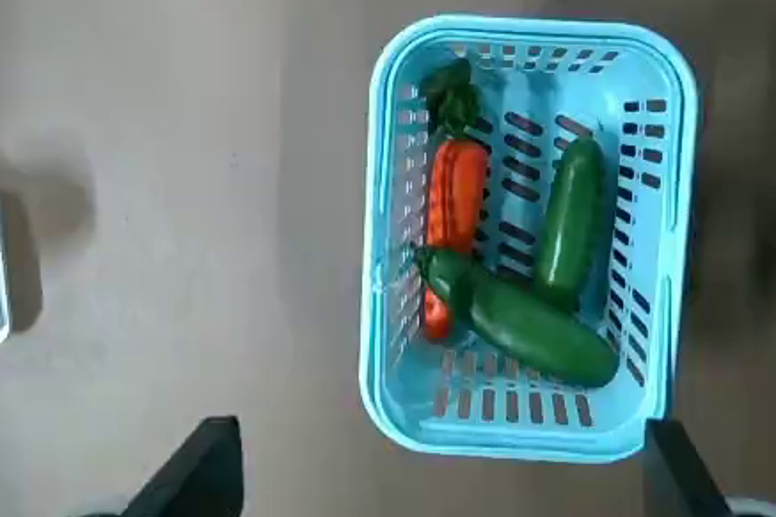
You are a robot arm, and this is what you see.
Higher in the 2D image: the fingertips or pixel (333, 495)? The fingertips
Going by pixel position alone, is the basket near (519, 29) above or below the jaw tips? Above
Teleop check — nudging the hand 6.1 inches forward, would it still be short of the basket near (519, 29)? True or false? True
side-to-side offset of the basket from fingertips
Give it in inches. Right: 1.1 inches
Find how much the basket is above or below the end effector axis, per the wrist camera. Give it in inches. Up: 4.6 inches
